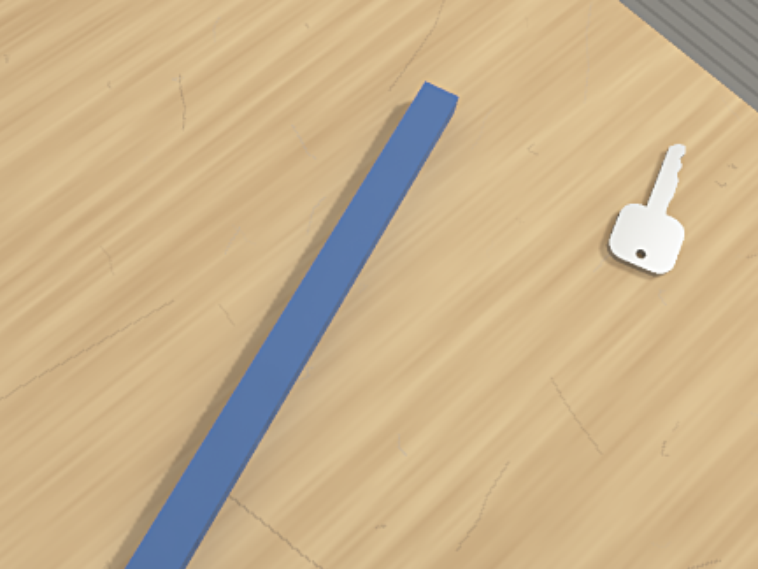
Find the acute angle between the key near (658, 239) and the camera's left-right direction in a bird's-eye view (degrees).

66

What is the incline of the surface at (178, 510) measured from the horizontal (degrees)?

0

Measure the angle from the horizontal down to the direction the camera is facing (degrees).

67

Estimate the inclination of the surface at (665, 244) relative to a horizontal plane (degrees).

0

